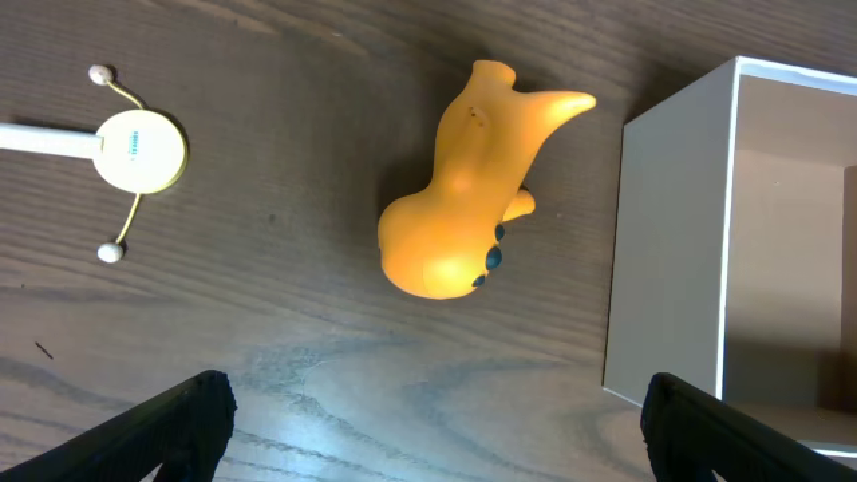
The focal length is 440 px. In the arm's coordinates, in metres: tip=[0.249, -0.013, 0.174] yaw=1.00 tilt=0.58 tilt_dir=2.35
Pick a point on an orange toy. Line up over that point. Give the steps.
Orange toy: pixel (442, 232)
Going straight down, the gripper lands at: (388, 326)
Error right in the image ≈ 0.024 m
Error up in the image ≈ 0.052 m
Image right, in the arm's axes = (cos(yaw), sin(yaw)) = (cos(1.00), sin(1.00)) = (0.540, 0.841)
Image up, in the arm's axes = (-sin(yaw), cos(yaw)) = (-0.841, 0.540)
Move = error right * image right + error up * image up = 0.024 * (0.540, 0.841) + 0.052 * (-0.841, 0.540) = (-0.031, 0.048) m
Target = tip + move = (0.249, -0.013) + (-0.031, 0.048) = (0.218, 0.035) m
Length of the move = sqrt((-0.031)^2 + 0.048^2) = 0.057 m
Already lined up (within 0.02 m)? 0.057 >= 0.02, so no
